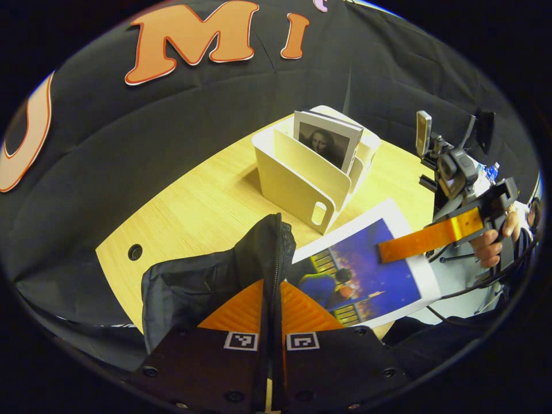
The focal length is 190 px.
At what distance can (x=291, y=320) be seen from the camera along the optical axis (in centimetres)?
8.2

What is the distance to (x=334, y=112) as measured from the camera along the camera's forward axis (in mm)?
487

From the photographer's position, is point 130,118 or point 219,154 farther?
point 219,154

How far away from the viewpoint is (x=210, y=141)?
52.3 cm

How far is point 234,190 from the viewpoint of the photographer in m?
0.508

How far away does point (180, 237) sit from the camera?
41.0 cm

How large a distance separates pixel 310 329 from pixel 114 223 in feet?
1.920

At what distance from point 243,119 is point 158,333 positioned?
2.353 ft

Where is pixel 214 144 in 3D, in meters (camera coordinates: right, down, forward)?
(-0.199, -0.235, 0.550)

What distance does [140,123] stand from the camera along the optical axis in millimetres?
288

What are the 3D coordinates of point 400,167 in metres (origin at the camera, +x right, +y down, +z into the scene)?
(0.509, -0.186, 0.609)

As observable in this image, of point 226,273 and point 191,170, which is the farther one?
point 191,170

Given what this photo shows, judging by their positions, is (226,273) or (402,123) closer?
(226,273)

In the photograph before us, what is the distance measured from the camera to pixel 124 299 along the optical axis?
28.7 centimetres

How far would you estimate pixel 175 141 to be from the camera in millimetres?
413

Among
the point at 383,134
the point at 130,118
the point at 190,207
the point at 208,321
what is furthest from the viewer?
the point at 383,134

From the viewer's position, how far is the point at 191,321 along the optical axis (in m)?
0.241

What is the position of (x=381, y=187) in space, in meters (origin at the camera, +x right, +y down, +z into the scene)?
(0.350, -0.073, 0.536)

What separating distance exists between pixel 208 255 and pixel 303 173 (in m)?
0.307

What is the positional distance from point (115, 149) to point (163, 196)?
23.7cm

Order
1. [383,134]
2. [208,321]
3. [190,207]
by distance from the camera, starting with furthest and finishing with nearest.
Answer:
[383,134] > [190,207] > [208,321]

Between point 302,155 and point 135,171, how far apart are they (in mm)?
424

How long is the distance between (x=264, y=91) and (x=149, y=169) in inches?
19.07
